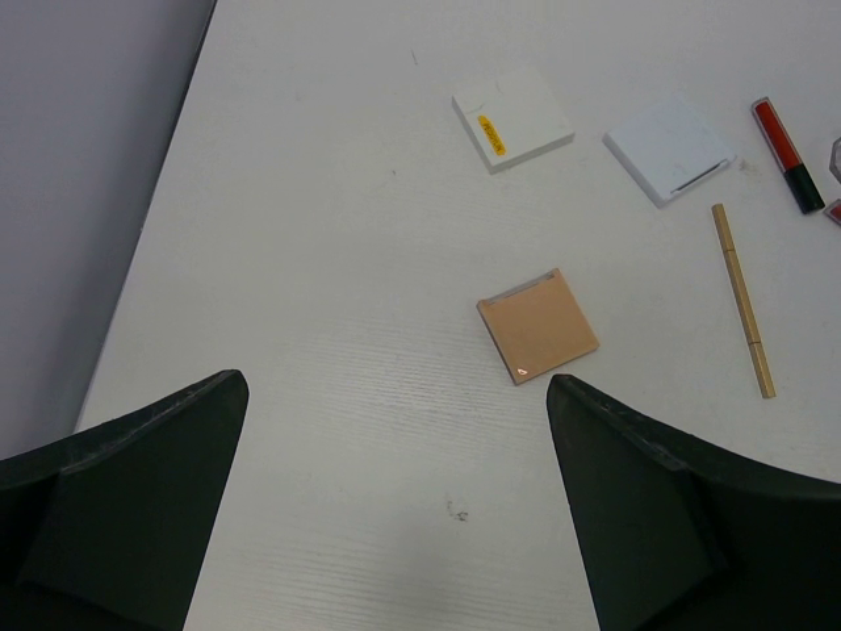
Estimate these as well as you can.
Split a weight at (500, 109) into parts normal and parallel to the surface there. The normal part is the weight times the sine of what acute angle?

90°

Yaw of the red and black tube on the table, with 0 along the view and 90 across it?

10°

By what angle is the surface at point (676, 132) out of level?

1°

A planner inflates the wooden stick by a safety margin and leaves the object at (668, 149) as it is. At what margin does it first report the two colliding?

21 mm

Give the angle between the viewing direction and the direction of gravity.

16°

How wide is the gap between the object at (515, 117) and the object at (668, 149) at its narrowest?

23 mm

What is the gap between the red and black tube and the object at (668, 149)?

34 mm

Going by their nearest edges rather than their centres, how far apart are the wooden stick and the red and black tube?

56 mm

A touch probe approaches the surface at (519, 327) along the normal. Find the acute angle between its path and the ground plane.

89°

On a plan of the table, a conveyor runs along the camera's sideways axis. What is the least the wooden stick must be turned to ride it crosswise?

2°

